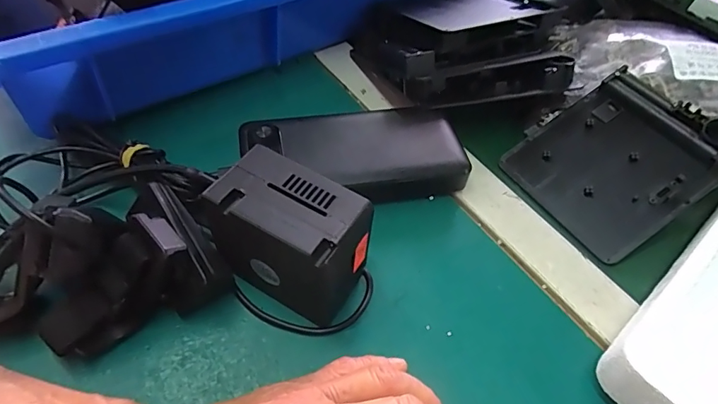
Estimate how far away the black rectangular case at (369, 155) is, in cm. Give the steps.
Opposite edges: (239, 152), (455, 133)
Physical span ≈ 15.4 cm
Span in the image = √((455 − 239)² + (152 − 133)²) = 217 px
Focal length ≈ 460 px
Distance from the camera = focal length × physical span / span in the image = 460 × 15.4 / 217 = 32.6 cm
